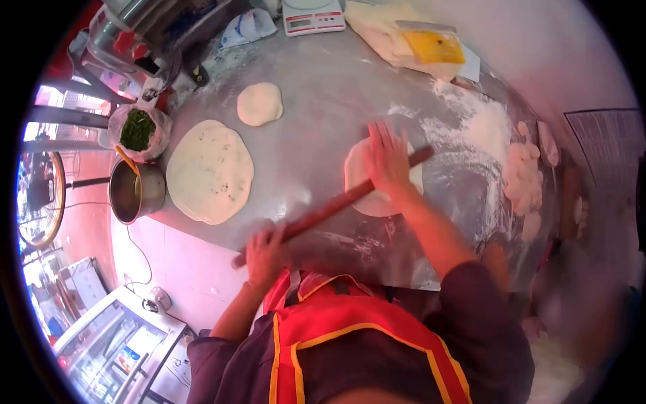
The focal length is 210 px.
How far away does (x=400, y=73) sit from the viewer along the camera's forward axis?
434 millimetres

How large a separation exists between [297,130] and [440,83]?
41.7 cm

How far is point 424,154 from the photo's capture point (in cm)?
45.1

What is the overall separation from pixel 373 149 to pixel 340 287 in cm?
31.2

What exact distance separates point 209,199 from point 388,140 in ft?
1.36

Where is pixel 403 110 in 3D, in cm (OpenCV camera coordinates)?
(19.2, -22.5, 44.6)

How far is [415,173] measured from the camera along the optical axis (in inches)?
18.50

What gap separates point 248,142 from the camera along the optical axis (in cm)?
43.0

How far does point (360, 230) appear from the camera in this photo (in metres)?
0.48

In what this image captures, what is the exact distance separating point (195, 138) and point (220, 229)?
22.7 cm

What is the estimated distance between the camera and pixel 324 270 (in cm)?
50.9

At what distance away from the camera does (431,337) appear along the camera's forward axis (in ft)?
0.62

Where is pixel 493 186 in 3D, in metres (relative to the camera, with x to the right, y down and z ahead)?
(0.540, -0.052, 0.496)

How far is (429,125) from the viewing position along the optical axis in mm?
459

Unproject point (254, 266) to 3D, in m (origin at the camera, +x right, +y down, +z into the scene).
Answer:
(-0.140, 0.129, 0.390)

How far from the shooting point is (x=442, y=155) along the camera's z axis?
470 mm

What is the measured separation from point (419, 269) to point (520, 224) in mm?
491
